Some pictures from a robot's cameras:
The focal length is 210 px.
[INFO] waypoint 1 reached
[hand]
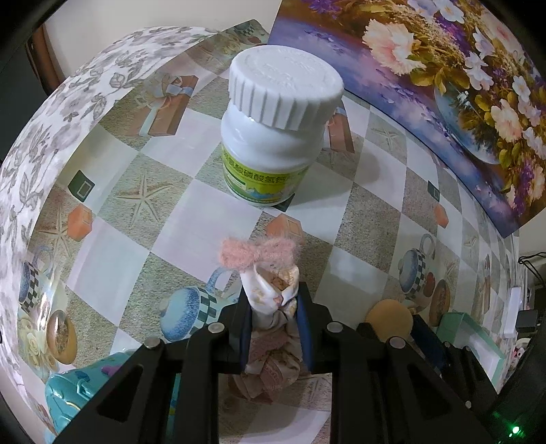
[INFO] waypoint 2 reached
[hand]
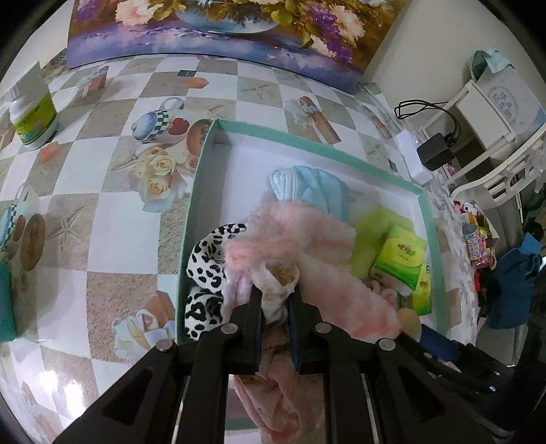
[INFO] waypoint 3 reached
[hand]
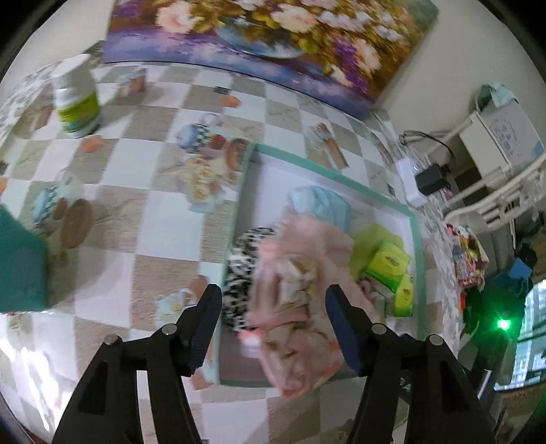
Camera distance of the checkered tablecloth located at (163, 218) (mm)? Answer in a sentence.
The camera sees the checkered tablecloth located at (163, 218) at a depth of 180 mm.
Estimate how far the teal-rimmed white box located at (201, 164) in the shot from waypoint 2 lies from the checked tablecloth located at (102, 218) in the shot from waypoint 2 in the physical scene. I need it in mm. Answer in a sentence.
The Euclidean distance from the checked tablecloth located at (102, 218) in the shot from waypoint 2 to the teal-rimmed white box located at (201, 164) in the shot from waypoint 2 measures 94 mm.
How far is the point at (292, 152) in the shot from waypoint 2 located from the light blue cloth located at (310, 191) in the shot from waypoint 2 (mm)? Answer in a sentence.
Between the point at (292, 152) in the shot from waypoint 2 and the light blue cloth located at (310, 191) in the shot from waypoint 2, the distance is 54 mm.
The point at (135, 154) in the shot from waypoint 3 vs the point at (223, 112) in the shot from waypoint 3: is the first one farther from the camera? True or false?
false
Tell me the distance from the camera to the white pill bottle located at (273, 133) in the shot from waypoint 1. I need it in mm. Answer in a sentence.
From where the picture was taken, the white pill bottle located at (273, 133) in the shot from waypoint 1 is about 83 mm away.
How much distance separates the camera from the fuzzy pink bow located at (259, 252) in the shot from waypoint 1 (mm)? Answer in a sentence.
The range from the camera to the fuzzy pink bow located at (259, 252) in the shot from waypoint 1 is 103 mm.
